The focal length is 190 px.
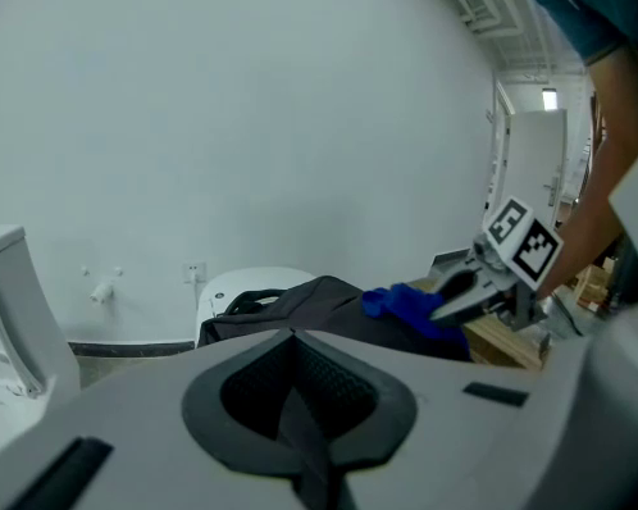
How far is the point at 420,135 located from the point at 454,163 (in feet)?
1.656

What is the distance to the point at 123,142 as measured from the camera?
35.3 centimetres

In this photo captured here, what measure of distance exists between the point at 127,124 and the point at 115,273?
524mm

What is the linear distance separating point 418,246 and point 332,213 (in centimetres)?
82.0

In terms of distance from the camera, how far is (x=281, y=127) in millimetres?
591

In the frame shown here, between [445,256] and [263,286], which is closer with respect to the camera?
[263,286]

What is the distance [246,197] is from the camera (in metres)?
0.632

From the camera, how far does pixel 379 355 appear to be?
0.080 m

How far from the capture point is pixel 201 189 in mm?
542

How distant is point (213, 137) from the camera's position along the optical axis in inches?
19.57

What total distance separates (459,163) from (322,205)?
1275 mm

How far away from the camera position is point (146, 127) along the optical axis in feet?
1.232

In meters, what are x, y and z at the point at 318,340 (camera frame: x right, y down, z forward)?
(0.000, 0.045, 0.098)

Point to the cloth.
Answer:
(406,303)

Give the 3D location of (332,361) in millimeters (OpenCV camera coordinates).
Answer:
(7, 46, 79)

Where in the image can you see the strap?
(310, 458)

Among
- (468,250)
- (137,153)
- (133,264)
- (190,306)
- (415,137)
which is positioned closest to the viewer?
(137,153)

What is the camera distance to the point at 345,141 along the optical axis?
73.8cm

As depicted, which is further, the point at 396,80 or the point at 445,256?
the point at 445,256
